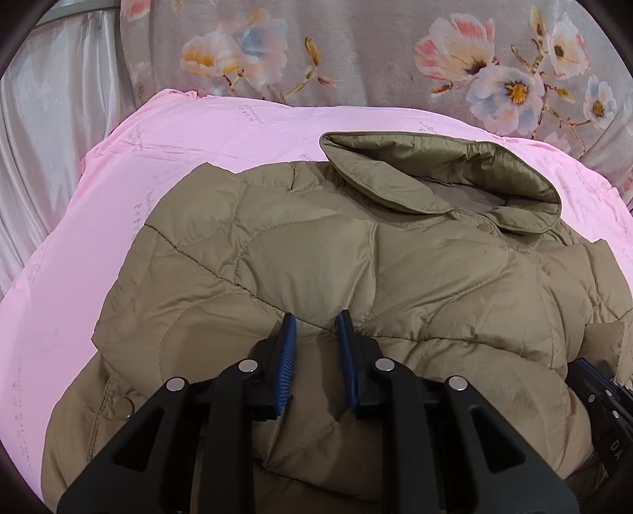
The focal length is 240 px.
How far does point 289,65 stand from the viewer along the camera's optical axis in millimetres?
398

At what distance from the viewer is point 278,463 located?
0.068 m

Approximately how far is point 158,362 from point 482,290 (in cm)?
17.3

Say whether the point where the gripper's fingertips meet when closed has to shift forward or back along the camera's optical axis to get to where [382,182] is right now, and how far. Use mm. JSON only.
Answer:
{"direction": "forward", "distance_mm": 51}

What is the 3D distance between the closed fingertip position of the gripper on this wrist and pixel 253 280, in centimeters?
4.0

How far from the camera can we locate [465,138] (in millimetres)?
342

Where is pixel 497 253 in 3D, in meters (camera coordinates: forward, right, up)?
(0.123, 0.115, 0.002)

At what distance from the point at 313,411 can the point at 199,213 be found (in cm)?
14.0

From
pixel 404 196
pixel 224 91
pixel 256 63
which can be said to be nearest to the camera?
pixel 404 196

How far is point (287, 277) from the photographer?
13.0 centimetres

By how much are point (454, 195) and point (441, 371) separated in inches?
8.00

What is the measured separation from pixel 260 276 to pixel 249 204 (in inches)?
2.33

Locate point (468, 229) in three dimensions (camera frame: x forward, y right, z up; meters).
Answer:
(0.162, 0.118, 0.021)

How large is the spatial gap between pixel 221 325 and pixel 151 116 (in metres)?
0.486

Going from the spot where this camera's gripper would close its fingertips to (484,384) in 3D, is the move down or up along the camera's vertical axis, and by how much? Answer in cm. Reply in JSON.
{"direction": "down", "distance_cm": 1.9}

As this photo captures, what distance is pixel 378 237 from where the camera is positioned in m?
0.148

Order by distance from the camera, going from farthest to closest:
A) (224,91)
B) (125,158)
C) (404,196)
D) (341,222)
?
(224,91)
(125,158)
(404,196)
(341,222)

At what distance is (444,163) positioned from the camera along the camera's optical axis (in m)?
0.221

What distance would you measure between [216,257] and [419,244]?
0.124 m

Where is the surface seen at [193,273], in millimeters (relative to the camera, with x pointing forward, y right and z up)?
(131, -72, -10)

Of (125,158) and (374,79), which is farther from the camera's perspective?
(374,79)

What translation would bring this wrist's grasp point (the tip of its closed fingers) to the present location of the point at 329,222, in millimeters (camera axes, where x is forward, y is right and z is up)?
(20, 9, 56)

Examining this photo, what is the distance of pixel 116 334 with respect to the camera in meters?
0.103

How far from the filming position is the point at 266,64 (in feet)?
1.314

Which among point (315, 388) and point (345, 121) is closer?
point (315, 388)

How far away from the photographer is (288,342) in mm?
92
